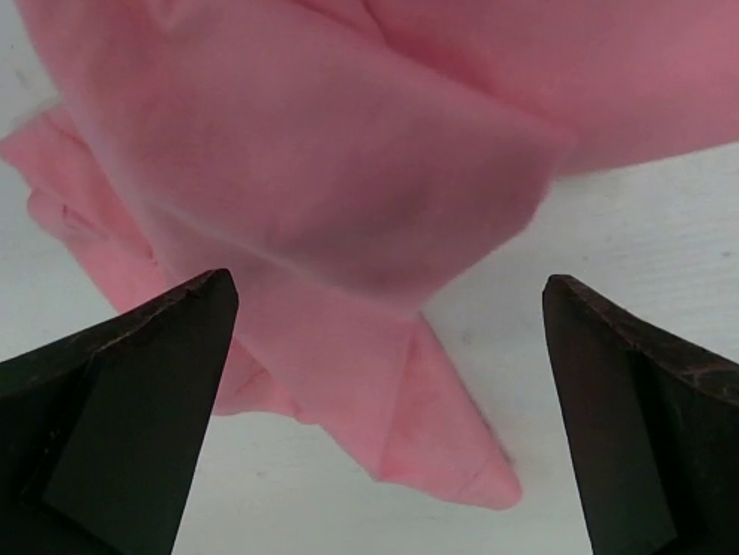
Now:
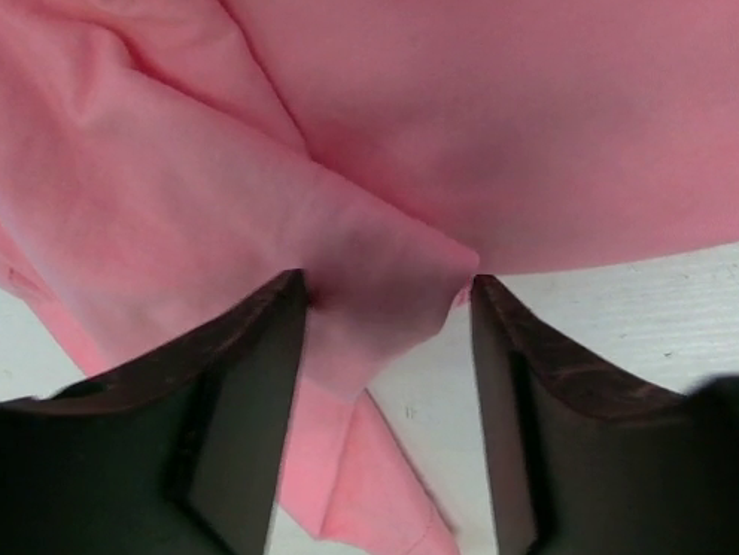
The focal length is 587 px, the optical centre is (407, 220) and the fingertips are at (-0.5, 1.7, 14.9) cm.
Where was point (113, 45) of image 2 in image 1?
out of view
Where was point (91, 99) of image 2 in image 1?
out of view
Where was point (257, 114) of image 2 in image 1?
[341, 11]
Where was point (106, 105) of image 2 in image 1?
[193, 2]
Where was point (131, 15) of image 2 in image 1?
out of view
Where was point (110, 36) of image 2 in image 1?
out of view
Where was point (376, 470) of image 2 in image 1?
[433, 402]
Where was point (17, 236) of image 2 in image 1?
[97, 144]
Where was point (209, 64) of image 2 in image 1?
out of view
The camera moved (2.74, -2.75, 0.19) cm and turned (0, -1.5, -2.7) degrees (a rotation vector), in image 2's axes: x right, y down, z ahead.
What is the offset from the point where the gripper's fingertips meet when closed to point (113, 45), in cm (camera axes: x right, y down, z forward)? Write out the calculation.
Same point in image 1: out of view, so can't triangulate
Estimated depth ≈ 14.1 cm
Right of the camera = (x − centre x) × depth ÷ focal length = (113 − 407) × 14.1 ÷ 587 = -7.1 cm
Down from the camera = (y − centre y) × depth ÷ focal length = (45 − 220) × 14.1 ÷ 587 = -4.2 cm
From the fingertips = (right, down, depth) − fingertips = (-7.1, -4.2, 14.1) − (-0.5, 1.7, 14.9) = (-6.6, -5.9, -0.8) cm
If I closed now, would that point be between the fingertips? no
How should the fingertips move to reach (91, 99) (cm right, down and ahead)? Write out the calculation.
Same point in image 1: out of view, so can't triangulate
Estimated depth ≈ 14.2 cm
Right of the camera = (x − centre x) × depth ÷ focal length = (91 − 407) × 14.2 ÷ 587 = -7.6 cm
Down from the camera = (y − centre y) × depth ÷ focal length = (99 − 220) × 14.2 ÷ 587 = -2.9 cm
From the fingertips = (right, down, depth) − fingertips = (-7.6, -2.9, 14.2) − (-0.5, 1.7, 14.9) = (-7.1, -4.6, -0.7) cm
If I closed now, would that point be between the fingertips? no
